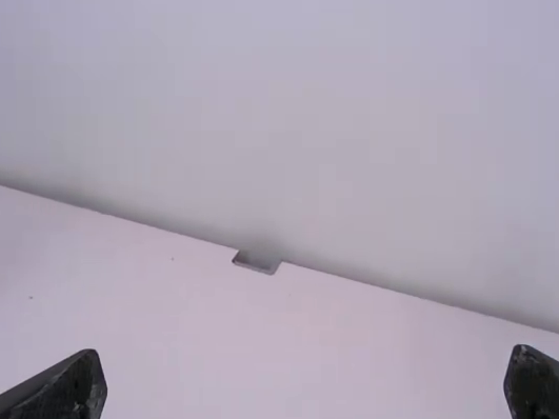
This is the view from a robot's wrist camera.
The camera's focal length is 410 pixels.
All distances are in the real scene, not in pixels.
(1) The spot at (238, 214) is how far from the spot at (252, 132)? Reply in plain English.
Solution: My estimate is 13.3 cm.
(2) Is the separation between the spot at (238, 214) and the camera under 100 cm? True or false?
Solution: True.
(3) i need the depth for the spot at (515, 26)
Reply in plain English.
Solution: The depth is 36.5 cm.
